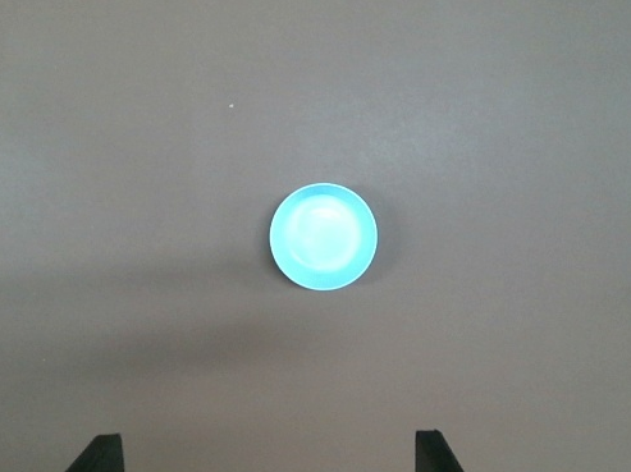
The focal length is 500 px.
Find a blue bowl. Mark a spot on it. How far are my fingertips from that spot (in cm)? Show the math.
Where the fingertips would meet: at (270, 440), depth ≈ 16.4 cm
Blue bowl: at (323, 225), depth ≈ 59.2 cm
Forward = object depth − fingertip depth = 59.2 − 16.4 = 42.8 cm
Right of the fingertips ≈ 3.5 cm
Down from the fingertips ≈ -10.1 cm
Distance = √(forward² + right² + down²) = √(42.8² + 3.5² + (-10.1)²) = 44.1 cm
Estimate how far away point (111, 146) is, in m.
0.584
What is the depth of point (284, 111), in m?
0.575
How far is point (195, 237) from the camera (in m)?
0.598
